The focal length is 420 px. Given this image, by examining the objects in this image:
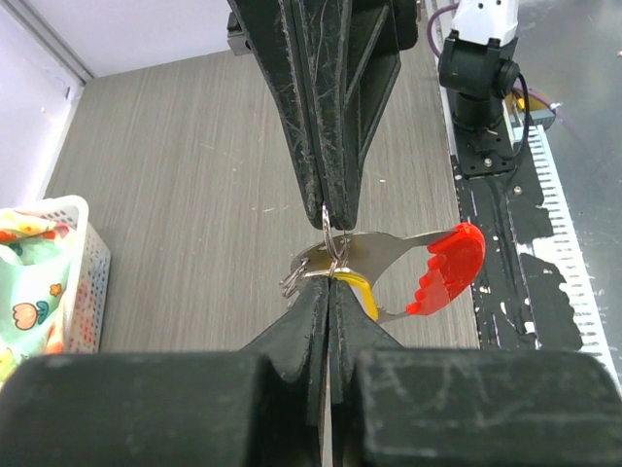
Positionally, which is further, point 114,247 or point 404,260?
point 114,247

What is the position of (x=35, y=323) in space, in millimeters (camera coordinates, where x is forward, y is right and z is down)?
(498, -317, 104)

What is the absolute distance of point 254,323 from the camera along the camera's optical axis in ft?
1.798

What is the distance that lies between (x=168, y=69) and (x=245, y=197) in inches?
15.35

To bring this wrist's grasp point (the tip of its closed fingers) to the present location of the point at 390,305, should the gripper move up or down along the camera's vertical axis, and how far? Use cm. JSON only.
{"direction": "down", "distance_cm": 7.0}

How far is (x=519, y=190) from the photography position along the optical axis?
0.524 meters

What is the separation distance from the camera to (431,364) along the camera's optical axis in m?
0.034

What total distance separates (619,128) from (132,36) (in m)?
0.859

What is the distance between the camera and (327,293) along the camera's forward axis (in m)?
0.125

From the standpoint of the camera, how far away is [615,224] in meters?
0.472

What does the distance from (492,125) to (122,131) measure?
647 millimetres

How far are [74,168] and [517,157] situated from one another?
75.0 centimetres

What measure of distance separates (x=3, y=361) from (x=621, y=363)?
2.405ft

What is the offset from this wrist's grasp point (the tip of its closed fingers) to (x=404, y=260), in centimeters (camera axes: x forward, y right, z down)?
(37.9, 11.4, 1.5)

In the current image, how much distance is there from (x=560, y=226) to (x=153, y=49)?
813 millimetres

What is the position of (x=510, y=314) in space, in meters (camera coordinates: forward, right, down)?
(0.462, 0.227, 0.092)

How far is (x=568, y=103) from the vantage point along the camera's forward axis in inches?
22.22

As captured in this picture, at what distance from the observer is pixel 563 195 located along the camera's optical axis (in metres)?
0.506

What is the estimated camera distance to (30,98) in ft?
2.678

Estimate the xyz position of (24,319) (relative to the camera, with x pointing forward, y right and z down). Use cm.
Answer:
(49.3, -32.6, 9.8)

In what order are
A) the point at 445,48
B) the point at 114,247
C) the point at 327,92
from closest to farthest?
the point at 327,92 → the point at 445,48 → the point at 114,247

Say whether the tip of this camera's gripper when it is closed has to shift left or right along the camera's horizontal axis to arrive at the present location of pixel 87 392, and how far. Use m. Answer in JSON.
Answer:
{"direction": "left", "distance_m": 0.023}

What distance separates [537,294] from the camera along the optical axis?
1.512ft

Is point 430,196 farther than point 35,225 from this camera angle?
No

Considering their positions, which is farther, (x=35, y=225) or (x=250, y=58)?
(x=250, y=58)

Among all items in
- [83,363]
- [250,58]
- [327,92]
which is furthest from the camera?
[250,58]

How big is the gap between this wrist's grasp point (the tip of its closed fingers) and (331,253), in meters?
0.013
